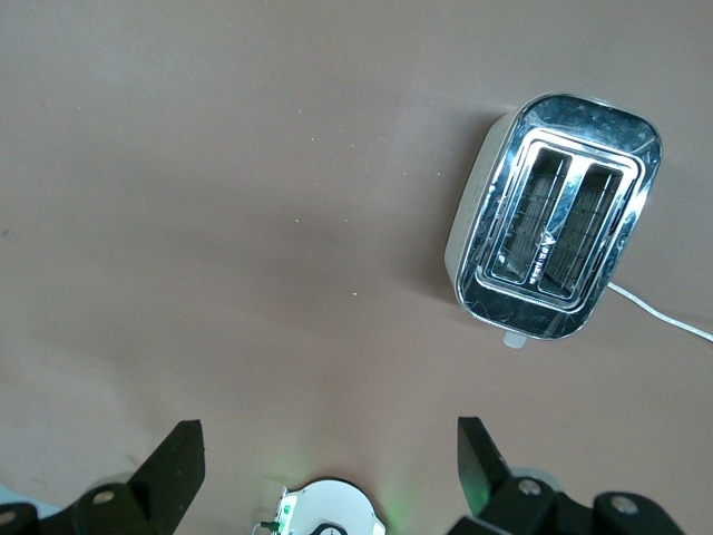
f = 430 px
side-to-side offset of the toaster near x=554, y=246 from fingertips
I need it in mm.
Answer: 214 mm to the right
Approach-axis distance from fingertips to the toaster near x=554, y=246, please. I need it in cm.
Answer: 28.3 cm
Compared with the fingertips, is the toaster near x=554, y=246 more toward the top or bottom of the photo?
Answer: top
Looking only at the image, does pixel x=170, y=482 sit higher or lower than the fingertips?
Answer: lower
